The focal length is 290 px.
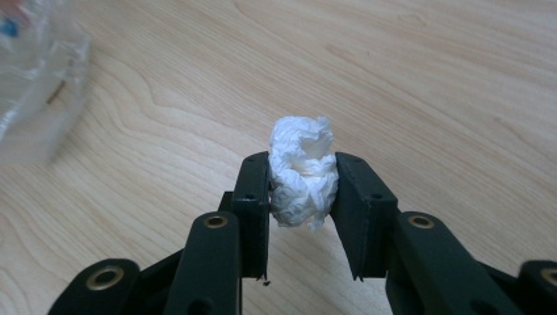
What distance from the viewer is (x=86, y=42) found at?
0.702ft

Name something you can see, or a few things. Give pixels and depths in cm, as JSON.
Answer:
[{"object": "crumpled paper wad", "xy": [302, 172], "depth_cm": 9.5}]

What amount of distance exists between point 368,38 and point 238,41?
9.7 cm

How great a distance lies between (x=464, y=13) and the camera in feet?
0.693

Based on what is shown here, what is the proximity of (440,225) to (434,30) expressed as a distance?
0.626 ft

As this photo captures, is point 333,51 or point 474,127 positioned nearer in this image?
point 474,127

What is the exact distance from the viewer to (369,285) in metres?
0.135

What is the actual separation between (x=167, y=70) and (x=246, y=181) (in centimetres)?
16.3

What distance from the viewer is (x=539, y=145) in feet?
0.524

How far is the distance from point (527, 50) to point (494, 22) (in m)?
0.031

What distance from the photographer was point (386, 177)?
0.159 m

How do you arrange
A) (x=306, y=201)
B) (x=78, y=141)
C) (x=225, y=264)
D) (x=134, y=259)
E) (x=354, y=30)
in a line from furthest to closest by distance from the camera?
(x=354, y=30) → (x=78, y=141) → (x=134, y=259) → (x=306, y=201) → (x=225, y=264)

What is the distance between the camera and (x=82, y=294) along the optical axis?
51 mm

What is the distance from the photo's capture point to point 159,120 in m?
0.190

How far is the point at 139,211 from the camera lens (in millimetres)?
161

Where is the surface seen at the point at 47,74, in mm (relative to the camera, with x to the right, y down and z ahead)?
(-147, -53, 181)

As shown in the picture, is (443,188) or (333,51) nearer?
(443,188)

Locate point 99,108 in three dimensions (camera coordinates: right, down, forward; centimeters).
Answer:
(-12.5, -3.4, 19.9)
